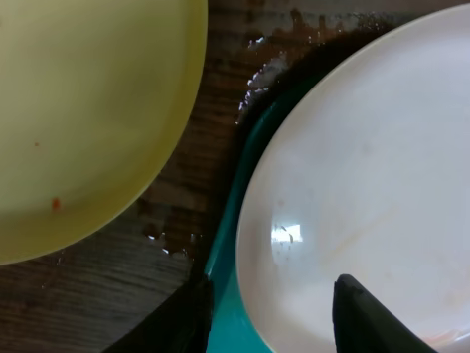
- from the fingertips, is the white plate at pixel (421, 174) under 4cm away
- no
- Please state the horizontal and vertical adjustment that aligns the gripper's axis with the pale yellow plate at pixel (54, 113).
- Approximately 8.5cm left and 3.9cm up.
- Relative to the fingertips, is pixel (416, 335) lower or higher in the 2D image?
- In the 2D image, pixel (416, 335) appears lower than the fingertips.
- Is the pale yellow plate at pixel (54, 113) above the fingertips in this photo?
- Yes.
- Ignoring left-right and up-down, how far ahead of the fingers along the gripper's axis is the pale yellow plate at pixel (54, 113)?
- About 5.2cm, forward only.
